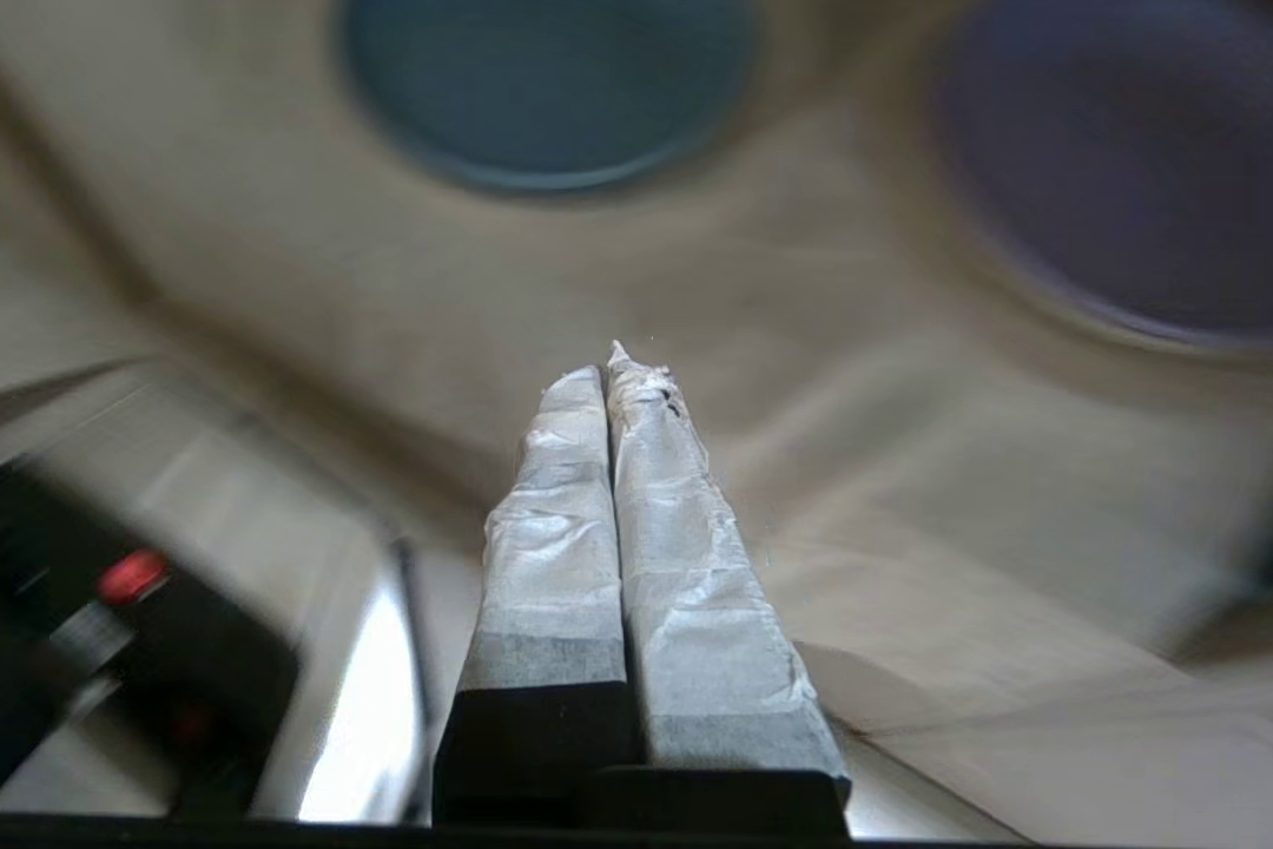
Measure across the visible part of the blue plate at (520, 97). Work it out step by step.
True size: about 18.2 cm
Edge pixels: (357, 97), (739, 97)
Apparent size = 739 - 357 = 382 px
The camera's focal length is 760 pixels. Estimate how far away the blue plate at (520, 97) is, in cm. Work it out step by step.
Distance from the camera = focal length * true size / apparent size = 760 * 18.2 / 382 = 36.2 cm
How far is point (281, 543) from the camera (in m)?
0.523
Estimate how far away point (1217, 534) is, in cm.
31.6
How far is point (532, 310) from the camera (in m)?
0.390
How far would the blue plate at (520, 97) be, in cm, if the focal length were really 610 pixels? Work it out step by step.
Distance from the camera = focal length * true size / apparent size = 610 * 18.2 / 382 = 29.1 cm
